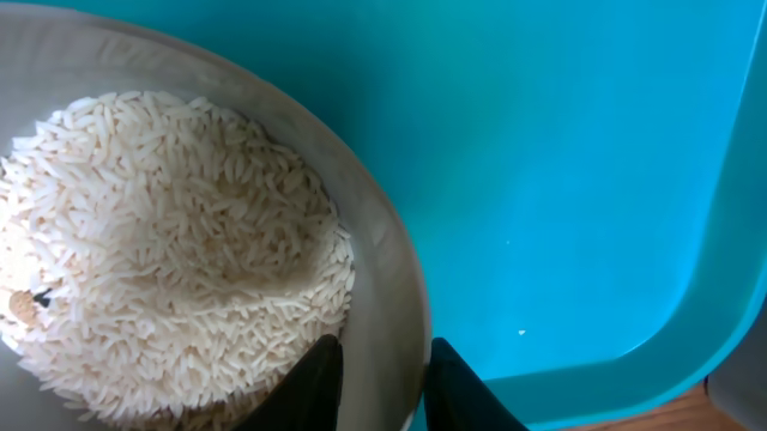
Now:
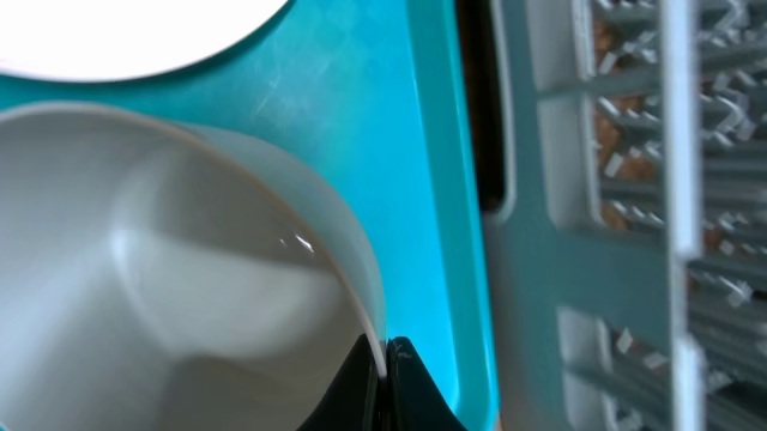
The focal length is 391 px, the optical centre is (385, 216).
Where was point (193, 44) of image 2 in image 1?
out of view
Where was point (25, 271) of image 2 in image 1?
out of view
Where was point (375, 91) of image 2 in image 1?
out of view
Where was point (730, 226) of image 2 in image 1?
out of view
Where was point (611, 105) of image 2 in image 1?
out of view
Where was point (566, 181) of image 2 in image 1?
out of view
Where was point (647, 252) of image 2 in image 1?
out of view
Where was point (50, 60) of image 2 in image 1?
out of view
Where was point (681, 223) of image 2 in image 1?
out of view
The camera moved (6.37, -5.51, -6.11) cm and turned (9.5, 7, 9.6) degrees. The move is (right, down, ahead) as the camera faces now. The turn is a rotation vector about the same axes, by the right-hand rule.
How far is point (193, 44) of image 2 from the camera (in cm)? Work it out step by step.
Same point in image 1: out of view, so can't triangulate
Estimated depth: about 14.2 cm
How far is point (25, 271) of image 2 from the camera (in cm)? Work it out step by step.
Same point in image 1: out of view, so can't triangulate
Estimated depth: about 9.8 cm
